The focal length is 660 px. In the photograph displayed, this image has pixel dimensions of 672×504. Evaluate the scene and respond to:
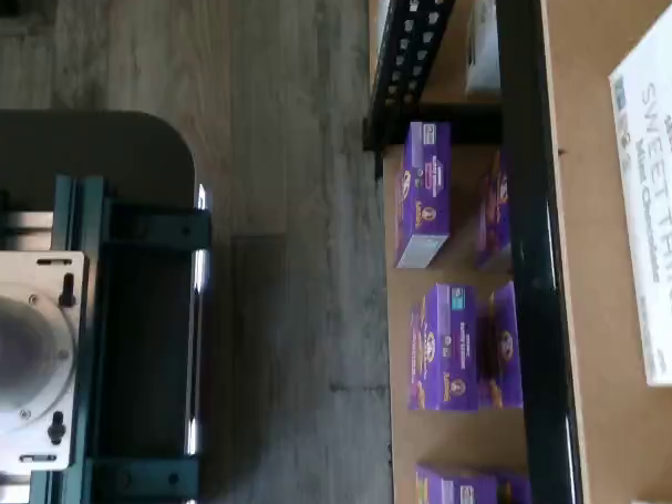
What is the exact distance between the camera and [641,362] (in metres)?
0.284

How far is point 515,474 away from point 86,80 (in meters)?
0.884

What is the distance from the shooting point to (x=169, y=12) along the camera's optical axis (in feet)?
3.750

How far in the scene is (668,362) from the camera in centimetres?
26.5

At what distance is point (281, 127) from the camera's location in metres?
1.097

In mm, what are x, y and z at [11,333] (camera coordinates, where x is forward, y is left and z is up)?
(527, 253, -64)

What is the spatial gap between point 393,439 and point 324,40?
0.661m

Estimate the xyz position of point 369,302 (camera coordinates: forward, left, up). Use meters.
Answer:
(1.030, -0.052, -0.079)

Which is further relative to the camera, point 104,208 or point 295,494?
point 295,494

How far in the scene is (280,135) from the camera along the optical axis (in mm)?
1093

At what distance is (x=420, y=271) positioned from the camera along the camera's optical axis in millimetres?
972

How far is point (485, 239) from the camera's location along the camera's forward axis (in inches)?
35.73

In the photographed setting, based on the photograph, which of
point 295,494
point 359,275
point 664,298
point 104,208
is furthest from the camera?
point 359,275

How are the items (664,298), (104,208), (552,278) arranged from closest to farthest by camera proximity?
(664,298) → (552,278) → (104,208)

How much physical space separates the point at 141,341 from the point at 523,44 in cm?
47.4

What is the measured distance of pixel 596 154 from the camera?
30.6 cm

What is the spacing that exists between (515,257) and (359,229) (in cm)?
70.4

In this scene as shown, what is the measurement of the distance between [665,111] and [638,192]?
1.49 inches

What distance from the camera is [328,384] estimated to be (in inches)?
39.26

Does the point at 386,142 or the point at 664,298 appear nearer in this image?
the point at 664,298

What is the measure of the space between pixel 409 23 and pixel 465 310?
1.066 ft

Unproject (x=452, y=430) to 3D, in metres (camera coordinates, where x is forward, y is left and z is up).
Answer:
(0.921, -0.161, -0.247)

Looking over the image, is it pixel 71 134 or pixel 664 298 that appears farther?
pixel 71 134
